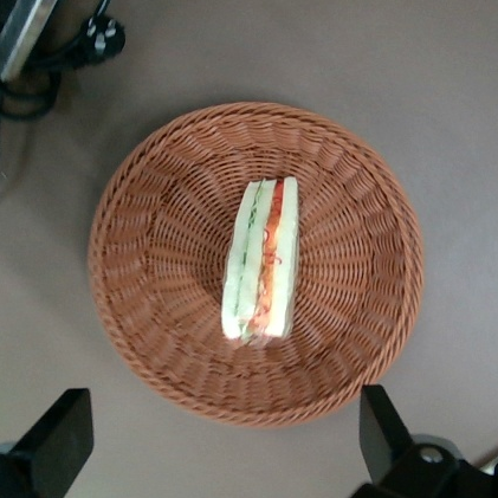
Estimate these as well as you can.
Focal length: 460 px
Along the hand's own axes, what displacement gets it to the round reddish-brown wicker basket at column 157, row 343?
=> 0.110 m left, 0.092 m down, 0.272 m forward
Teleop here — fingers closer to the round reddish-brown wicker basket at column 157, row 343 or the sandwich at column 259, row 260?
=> the sandwich
